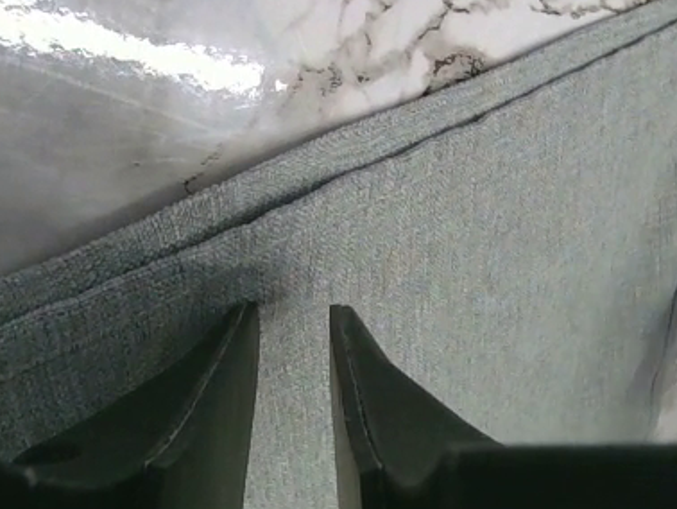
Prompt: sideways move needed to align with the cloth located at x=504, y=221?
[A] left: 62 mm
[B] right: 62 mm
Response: B

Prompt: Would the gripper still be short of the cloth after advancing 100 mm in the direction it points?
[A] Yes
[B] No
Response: B

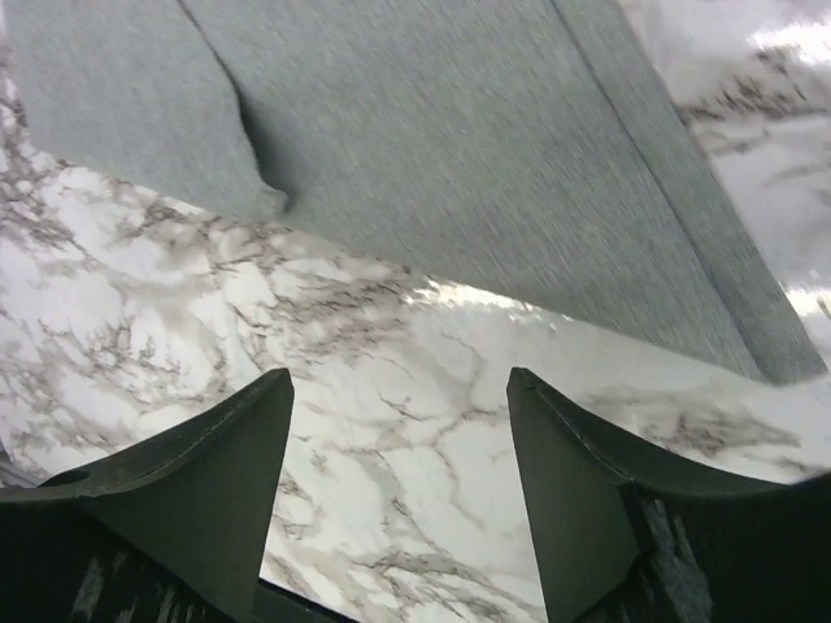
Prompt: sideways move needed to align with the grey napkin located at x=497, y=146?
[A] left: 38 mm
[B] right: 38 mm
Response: B

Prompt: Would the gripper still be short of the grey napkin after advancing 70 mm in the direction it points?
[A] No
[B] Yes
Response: B

